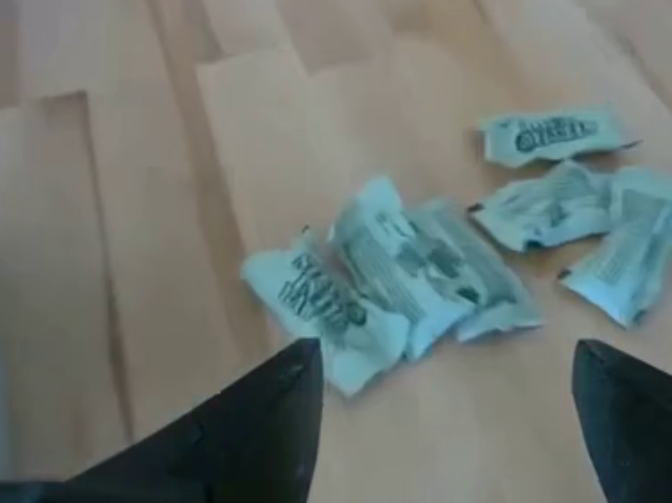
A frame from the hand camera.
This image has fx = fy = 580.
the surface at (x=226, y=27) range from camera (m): 0.26
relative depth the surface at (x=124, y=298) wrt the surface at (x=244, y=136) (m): -0.04
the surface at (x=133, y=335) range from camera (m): 0.18
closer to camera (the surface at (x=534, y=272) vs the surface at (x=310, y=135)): surface at (x=534, y=272)
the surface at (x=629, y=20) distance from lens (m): 0.25
